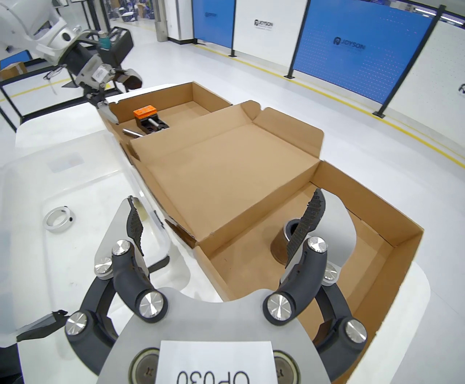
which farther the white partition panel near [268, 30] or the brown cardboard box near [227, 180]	The white partition panel
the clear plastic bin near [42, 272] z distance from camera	27.0 centimetres
